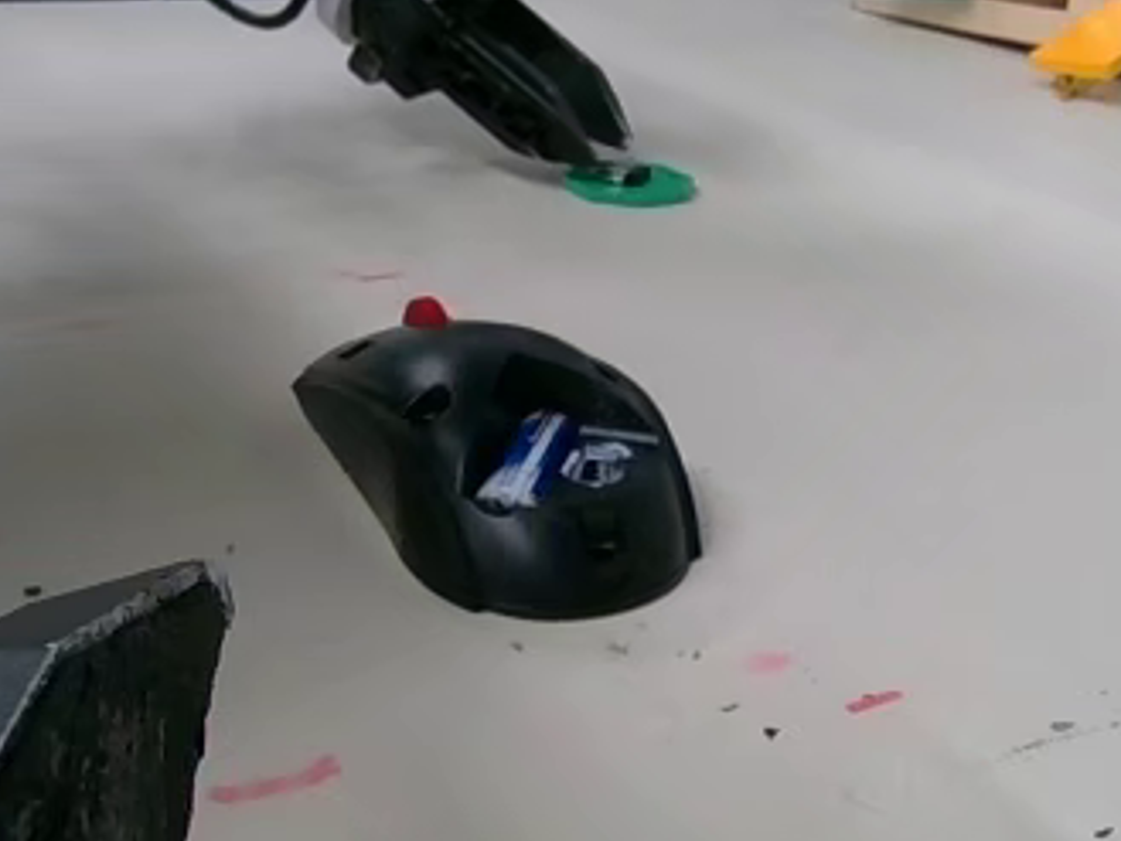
If the camera's near clipping plane were pushed steadily outward, which of the green round disc or the mouse would get clipped first? -> the mouse
Suppose a lens blur is added that grows stronger with distance from the camera. Which of the green round disc or the mouse would be less blurred? -> the mouse
